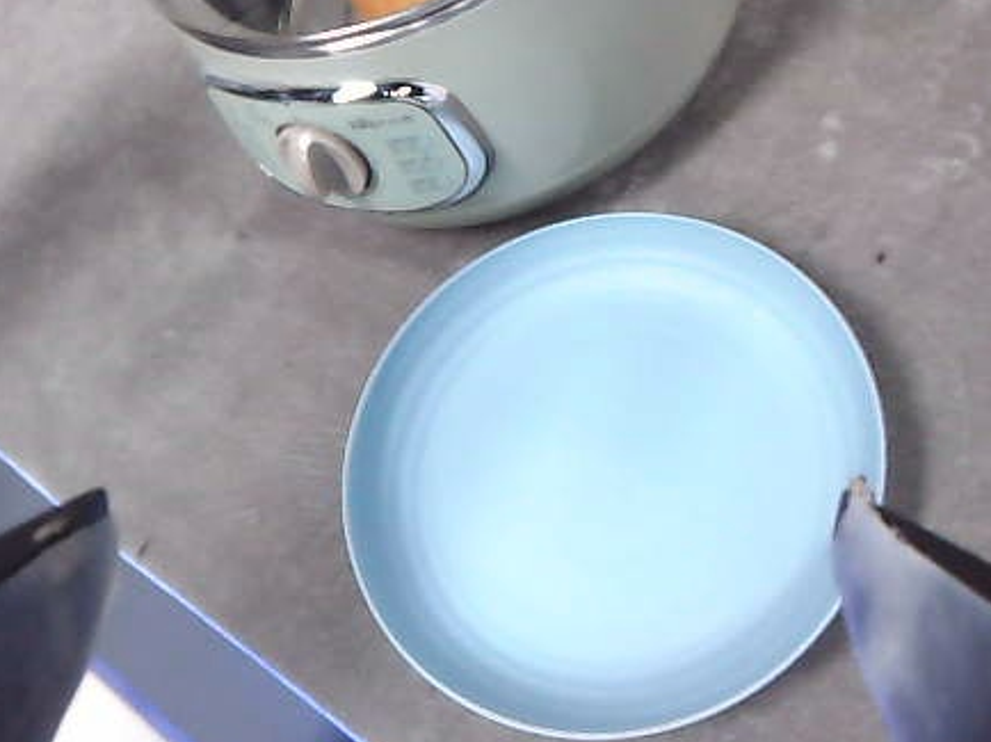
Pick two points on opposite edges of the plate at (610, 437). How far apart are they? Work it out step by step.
Actual size ≈ 19.8 cm
Edges: (517, 727), (700, 223)
Size in the image = √((700 - 517)² + (727 - 223)²) = 536 px
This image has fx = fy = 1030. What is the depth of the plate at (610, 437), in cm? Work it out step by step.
Depth = focal length · actual size / size in the image = 1030 · 19.8 / 536 = 38.0 cm
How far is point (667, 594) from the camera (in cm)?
36.2
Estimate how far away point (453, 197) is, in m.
0.41
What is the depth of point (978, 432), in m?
0.35
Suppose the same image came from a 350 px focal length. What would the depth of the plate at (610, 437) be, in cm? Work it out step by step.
Depth = focal length · actual size / size in the image = 350 · 19.8 / 536 = 12.9 cm
